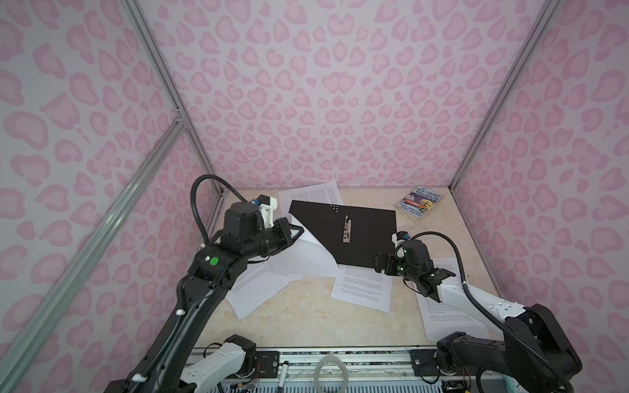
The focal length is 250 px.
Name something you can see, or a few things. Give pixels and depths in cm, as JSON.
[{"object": "centre right printed sheet", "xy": [366, 287], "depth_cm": 90.8}, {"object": "colourful paperback book", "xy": [419, 201], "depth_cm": 114.7}, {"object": "coiled clear tube", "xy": [327, 357], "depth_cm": 78.6}]
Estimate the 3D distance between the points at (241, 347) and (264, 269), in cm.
33.6
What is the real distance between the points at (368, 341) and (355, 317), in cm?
8.0
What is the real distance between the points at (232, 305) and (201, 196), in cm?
53.3
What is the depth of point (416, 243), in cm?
70.5
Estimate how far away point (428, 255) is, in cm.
68.5
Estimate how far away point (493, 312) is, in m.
0.473
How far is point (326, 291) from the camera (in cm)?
89.8
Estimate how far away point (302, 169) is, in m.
1.185
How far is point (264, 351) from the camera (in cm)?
77.0
